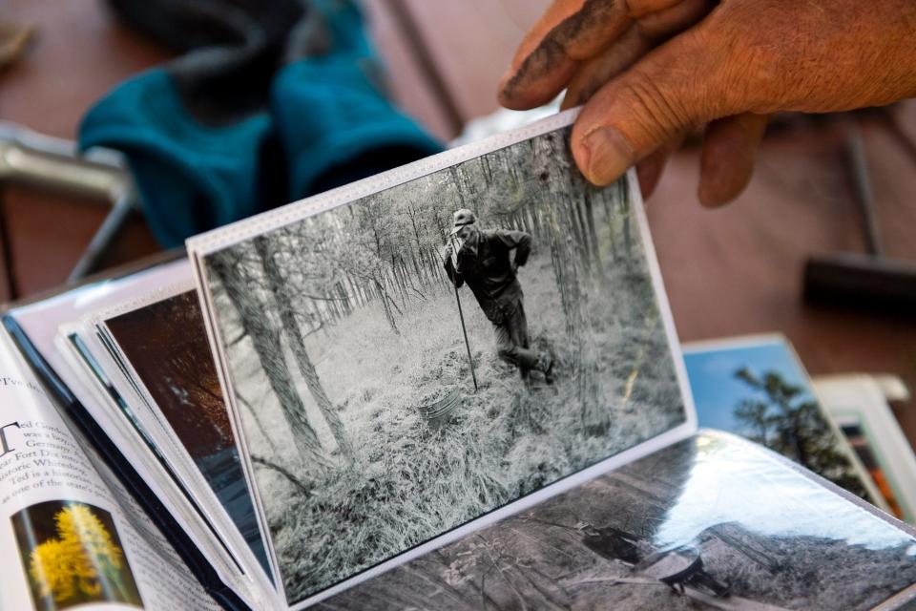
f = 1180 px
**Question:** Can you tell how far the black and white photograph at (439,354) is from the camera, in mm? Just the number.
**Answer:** 390

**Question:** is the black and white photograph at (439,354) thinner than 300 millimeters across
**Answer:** Yes

